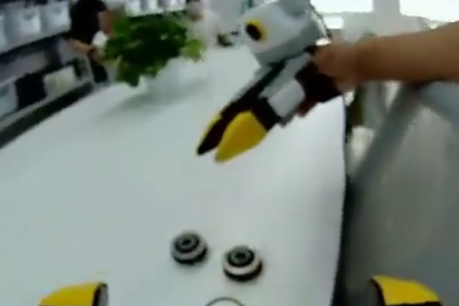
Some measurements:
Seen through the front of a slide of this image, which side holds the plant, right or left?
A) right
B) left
B
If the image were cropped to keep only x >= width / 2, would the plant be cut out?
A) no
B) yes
B
